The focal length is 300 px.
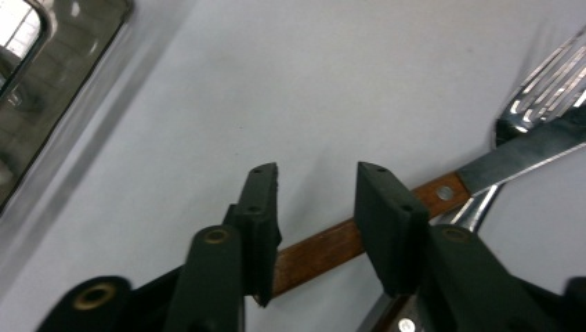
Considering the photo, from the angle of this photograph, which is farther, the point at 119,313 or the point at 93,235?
the point at 93,235

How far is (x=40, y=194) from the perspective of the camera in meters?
0.144

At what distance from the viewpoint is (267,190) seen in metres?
0.085

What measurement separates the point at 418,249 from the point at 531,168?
8.5 cm

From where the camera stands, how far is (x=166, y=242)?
0.450 feet

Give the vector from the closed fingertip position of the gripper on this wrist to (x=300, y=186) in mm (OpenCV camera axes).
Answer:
(-6, 1, 22)

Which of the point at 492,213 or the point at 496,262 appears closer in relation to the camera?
the point at 496,262

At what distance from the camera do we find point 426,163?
0.436ft

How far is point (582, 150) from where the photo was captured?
12.9cm

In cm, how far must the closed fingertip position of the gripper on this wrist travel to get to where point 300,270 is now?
3.8

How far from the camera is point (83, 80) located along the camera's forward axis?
0.473 ft

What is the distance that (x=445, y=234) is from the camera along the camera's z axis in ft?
0.230

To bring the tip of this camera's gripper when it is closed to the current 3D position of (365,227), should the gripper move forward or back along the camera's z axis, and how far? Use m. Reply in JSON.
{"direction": "back", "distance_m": 0.020}

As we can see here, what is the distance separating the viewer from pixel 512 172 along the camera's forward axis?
0.123 metres

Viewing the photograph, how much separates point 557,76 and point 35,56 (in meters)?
0.222

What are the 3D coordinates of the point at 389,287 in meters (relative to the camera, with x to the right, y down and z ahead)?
(0.025, 0.032, 0.078)

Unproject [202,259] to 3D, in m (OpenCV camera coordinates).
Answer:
(-0.019, 0.019, 0.062)

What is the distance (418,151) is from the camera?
0.134 meters

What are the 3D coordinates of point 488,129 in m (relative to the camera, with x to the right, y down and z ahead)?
(0.087, -0.017, 0.133)

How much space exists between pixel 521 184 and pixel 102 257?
0.627ft

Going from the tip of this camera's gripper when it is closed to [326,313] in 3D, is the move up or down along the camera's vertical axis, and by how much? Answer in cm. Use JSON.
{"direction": "down", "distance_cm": 5.6}

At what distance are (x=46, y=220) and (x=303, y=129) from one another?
130 mm

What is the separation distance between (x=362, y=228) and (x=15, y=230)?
0.532ft

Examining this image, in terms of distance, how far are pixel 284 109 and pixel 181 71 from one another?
5.4 cm

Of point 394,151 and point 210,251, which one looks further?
point 394,151
